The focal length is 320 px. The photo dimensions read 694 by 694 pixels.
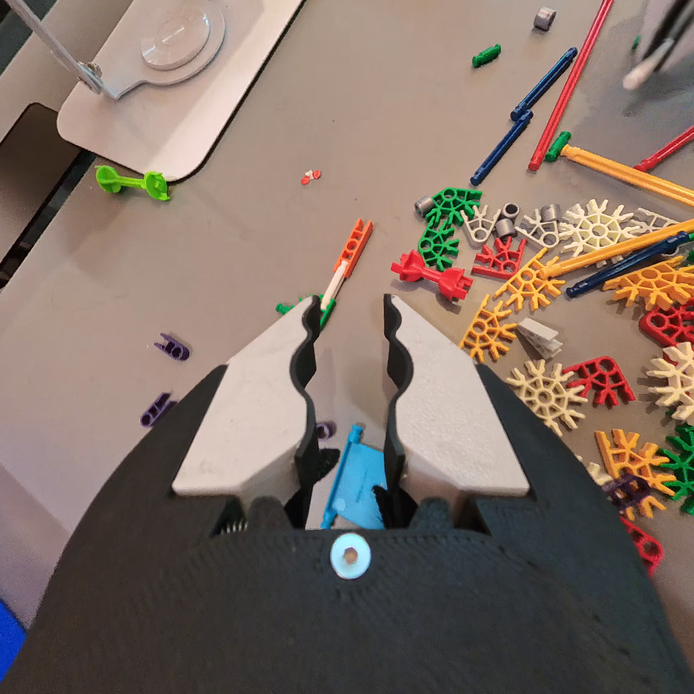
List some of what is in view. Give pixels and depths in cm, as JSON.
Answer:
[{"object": "orange connector", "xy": [354, 244], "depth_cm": 20.0}, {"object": "grey table", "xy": [219, 239], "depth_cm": 22.7}]

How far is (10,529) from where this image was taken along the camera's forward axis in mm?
224

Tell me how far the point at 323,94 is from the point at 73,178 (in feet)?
0.746

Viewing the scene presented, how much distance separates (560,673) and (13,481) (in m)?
0.320

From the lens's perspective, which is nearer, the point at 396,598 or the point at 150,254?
the point at 396,598

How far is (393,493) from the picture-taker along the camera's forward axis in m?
0.169

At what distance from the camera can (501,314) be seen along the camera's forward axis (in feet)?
0.560

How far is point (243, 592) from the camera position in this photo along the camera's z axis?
47mm

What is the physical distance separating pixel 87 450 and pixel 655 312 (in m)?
0.342

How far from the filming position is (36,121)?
0.291m

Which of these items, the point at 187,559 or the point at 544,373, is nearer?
the point at 187,559

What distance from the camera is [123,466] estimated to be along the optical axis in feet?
0.226

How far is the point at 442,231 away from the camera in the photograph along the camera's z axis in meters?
0.185

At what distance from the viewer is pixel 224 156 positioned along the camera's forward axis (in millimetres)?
238

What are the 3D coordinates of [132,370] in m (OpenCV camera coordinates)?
(-0.146, 0.015, 0.224)

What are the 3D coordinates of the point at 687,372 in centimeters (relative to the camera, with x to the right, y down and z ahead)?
(15.8, 1.1, 14.6)

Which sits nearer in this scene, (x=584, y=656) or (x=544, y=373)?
(x=584, y=656)

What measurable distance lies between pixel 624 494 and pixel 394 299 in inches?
5.45
